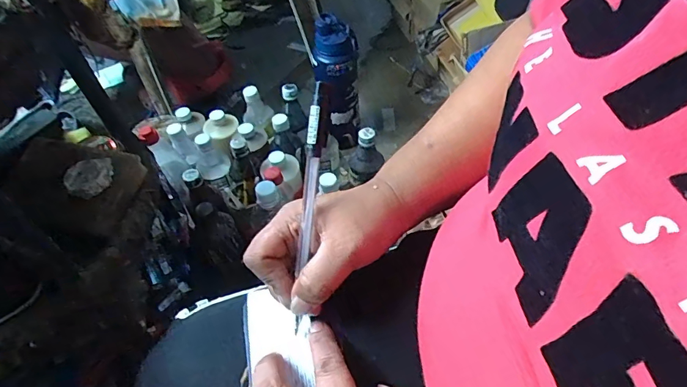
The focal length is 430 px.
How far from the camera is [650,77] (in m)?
0.14

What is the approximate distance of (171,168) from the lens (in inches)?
32.28

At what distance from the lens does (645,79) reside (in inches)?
5.57

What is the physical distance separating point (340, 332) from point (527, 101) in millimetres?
197

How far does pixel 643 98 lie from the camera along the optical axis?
14.0 cm

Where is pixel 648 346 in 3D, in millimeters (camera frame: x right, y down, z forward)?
(82, 41, 117)

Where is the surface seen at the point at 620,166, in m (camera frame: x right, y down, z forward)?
(0.087, -0.008, 0.136)

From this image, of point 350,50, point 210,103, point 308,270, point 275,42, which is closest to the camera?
point 308,270

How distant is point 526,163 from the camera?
0.17 metres

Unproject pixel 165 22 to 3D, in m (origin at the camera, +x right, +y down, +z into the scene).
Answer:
(-0.336, -0.321, 0.815)

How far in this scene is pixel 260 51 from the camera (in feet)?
4.26

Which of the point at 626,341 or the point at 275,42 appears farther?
the point at 275,42

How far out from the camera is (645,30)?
0.481 feet

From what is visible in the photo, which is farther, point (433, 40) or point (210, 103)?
point (210, 103)

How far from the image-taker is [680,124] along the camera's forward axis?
0.13 meters

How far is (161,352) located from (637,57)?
0.34m

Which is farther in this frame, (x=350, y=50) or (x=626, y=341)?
(x=350, y=50)

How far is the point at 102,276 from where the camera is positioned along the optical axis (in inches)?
20.38

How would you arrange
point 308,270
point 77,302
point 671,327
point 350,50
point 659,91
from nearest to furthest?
point 671,327 < point 659,91 < point 308,270 < point 77,302 < point 350,50

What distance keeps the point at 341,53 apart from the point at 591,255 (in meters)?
0.77

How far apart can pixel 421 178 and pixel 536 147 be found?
0.14m

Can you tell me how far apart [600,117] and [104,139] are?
654 millimetres

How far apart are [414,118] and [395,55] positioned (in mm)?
229
